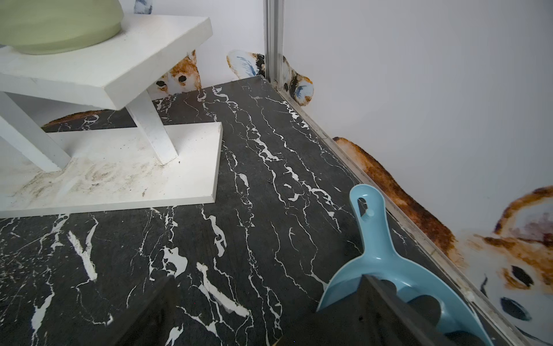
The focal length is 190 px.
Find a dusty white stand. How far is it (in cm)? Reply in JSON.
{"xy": [104, 75], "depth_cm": 13.2}
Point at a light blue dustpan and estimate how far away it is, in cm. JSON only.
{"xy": [379, 262], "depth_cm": 19.1}
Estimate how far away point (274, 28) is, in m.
0.45
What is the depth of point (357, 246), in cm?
22.2
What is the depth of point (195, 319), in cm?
18.4
